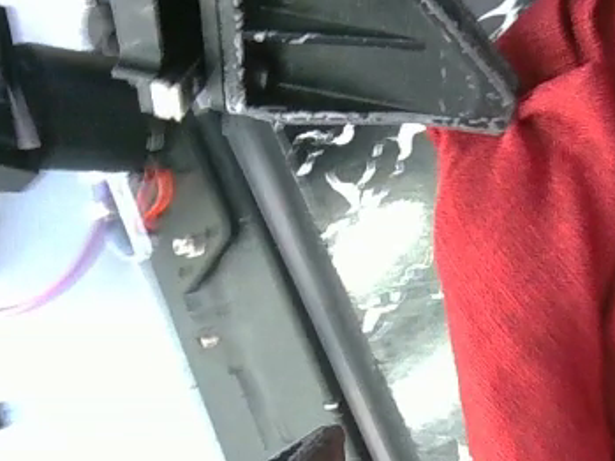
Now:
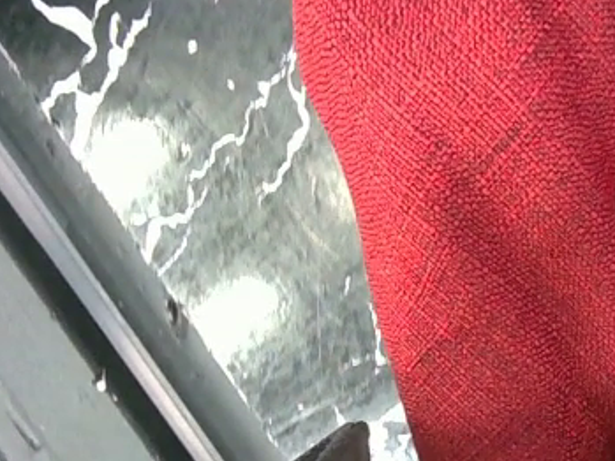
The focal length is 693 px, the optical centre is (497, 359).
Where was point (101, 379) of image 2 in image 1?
[331, 404]
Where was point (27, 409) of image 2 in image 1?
[287, 418]
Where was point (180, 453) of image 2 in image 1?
[368, 460]
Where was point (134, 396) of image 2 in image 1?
[348, 419]
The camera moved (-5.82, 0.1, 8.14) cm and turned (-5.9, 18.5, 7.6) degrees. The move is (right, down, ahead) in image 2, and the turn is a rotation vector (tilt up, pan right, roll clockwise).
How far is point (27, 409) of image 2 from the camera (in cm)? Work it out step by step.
Match in image 1: (287, 418)
Lens distortion: too large to triangulate
Estimated depth ~ 22.4 cm
